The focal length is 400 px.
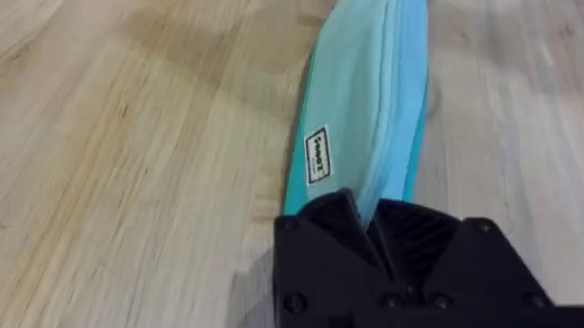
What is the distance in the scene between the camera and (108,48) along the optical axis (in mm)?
292

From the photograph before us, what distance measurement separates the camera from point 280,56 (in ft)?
1.08

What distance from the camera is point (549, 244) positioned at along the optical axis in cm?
29.6

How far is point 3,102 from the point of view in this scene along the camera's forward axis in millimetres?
252

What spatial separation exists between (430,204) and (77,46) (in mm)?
283

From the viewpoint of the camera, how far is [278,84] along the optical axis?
312 millimetres

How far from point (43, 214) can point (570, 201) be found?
0.38 m

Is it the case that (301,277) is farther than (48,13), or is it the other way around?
(48,13)

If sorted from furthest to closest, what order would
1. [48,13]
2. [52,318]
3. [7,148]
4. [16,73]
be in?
[48,13] → [16,73] → [7,148] → [52,318]

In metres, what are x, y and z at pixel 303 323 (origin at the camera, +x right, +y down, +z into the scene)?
(0.003, 0.041, 0.102)

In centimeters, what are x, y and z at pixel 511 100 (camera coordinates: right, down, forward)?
(19.5, -5.6, 36.5)

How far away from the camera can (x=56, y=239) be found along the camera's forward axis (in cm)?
21.8

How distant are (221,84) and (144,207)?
11.2 centimetres

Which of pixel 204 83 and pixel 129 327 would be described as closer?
pixel 129 327

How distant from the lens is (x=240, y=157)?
272 millimetres

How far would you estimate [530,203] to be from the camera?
1.021ft

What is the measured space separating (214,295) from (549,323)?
0.559 ft
